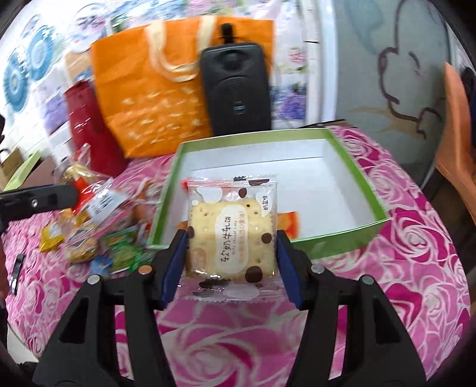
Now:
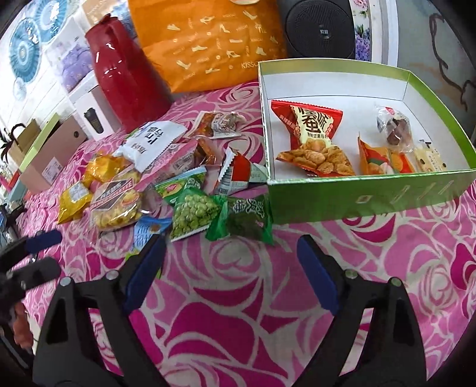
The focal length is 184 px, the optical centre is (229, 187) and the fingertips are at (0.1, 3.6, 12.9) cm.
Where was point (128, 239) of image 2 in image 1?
[89, 270]
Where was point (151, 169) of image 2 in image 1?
[103, 225]
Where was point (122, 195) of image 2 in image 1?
[85, 240]
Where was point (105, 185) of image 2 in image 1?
[74, 230]
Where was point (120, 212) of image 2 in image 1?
[85, 250]
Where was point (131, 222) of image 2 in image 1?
[91, 258]
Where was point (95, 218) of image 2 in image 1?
[68, 252]
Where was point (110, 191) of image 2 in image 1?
[78, 235]
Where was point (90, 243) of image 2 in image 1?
[63, 269]
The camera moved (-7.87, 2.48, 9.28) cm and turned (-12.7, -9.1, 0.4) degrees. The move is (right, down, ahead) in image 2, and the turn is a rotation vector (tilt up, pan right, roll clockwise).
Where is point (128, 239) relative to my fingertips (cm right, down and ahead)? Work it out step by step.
Match in image 1: (89, 270)
Lens distortion: too large to triangulate
Depth by eye ≈ 18.8 cm
Right of the camera ≈ -12.0 cm
Down from the camera ≈ 6.2 cm
From the fingertips = (right, down, depth) - fingertips = (-12.0, 6.2, 18.8) - (0.1, 3.6, 12.9) = (-12.1, 2.6, 5.9) cm
Would closing now pinch that exact spot? no
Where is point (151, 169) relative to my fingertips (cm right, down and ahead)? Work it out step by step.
Match in image 1: (103, 225)
Lens distortion: too large to triangulate
Depth by eye ≈ 18.2 cm
Right of the camera ≈ -8.3 cm
Down from the camera ≈ -1.9 cm
From the fingertips = (right, down, depth) - fingertips = (-8.3, -1.9, 18.2) - (0.1, 3.6, 12.9) = (-8.4, -5.5, 5.3) cm
Would closing now pinch that exact spot? no
